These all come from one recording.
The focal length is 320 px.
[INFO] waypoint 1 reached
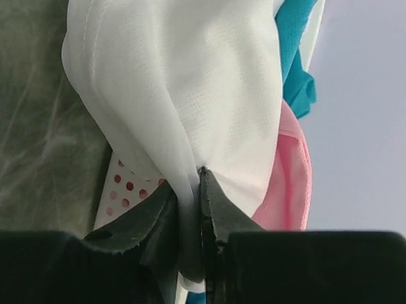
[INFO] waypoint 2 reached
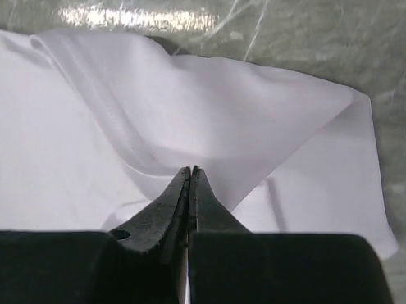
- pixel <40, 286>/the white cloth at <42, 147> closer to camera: pixel <40, 286>
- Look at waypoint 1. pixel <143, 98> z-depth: 4.7 inches
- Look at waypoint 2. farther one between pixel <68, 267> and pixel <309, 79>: pixel <309, 79>
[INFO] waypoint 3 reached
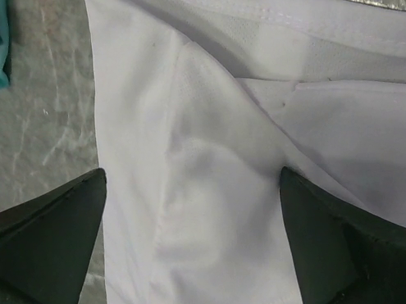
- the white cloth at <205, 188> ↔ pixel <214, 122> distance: 1.4 inches
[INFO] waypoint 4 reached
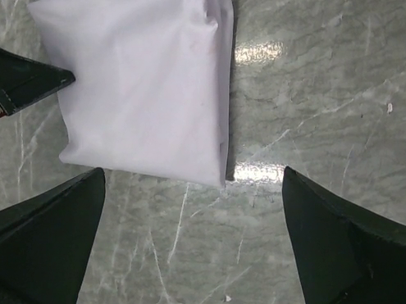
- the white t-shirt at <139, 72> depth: 12.8 inches
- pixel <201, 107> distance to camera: 11.9 inches
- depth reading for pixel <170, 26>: 11.7 inches
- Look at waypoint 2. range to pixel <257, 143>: 8.8 inches
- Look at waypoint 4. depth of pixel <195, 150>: 12.4 inches
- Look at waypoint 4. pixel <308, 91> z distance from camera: 11.1 inches
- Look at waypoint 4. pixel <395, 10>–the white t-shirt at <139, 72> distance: 9.0 inches
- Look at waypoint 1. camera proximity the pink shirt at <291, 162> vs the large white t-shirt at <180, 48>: the large white t-shirt
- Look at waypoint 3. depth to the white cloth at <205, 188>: 6.7 inches
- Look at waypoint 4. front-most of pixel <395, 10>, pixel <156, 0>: pixel <395, 10>
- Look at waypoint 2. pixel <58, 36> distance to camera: 9.2 inches
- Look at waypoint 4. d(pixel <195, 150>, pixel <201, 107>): 1.7 inches
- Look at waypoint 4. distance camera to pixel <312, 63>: 10.8 inches
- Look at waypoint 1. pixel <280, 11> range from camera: 6.3 inches
